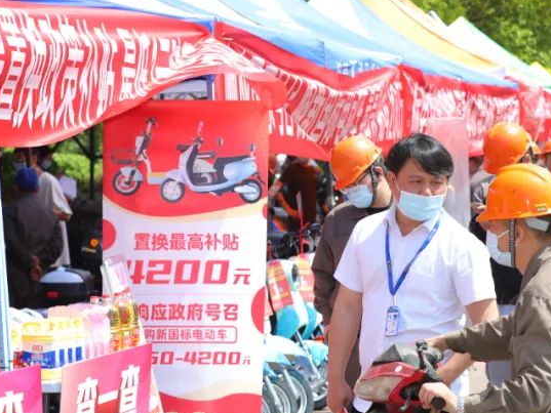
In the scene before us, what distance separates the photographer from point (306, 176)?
15.6m

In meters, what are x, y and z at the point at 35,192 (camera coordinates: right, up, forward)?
(-1.91, 0.11, 11.25)

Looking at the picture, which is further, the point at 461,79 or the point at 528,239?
the point at 461,79

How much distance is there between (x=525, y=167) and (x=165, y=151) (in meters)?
3.69

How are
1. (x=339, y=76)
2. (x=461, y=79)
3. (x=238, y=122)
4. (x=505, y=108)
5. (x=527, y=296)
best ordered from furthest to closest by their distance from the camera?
(x=505, y=108) → (x=461, y=79) → (x=339, y=76) → (x=238, y=122) → (x=527, y=296)

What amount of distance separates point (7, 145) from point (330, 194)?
8.37m

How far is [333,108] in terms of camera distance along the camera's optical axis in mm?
10155

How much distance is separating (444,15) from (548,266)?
33.0 meters

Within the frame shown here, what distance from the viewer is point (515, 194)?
15.6 feet

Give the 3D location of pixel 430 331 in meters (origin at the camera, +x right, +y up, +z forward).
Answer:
(0.62, -0.50, 5.61)

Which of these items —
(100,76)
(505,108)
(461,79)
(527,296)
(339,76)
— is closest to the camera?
(527,296)

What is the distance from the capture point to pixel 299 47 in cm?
958

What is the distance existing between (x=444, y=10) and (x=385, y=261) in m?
31.9

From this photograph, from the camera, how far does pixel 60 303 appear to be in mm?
9745

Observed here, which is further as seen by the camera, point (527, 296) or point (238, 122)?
point (238, 122)

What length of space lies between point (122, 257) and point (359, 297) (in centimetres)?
254

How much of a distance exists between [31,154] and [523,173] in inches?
384

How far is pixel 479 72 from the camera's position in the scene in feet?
61.1

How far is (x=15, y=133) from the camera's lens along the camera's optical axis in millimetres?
6026

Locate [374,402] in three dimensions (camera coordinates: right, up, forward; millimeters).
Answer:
(339, -675, 4859)

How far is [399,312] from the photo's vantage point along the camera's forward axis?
5.63 meters

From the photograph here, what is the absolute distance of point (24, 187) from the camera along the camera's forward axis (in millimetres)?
11208
